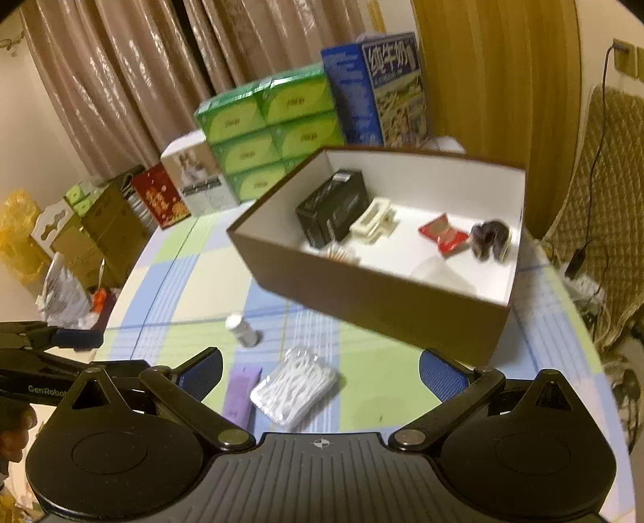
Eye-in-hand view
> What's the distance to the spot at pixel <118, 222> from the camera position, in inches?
46.6 in
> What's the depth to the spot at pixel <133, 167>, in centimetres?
146.0 cm
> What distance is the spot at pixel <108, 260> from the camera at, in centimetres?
106.2 cm
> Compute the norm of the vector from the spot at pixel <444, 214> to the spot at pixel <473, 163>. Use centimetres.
9.5 cm
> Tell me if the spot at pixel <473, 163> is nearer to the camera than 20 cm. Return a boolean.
false
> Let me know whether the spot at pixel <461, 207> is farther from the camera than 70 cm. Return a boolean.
false
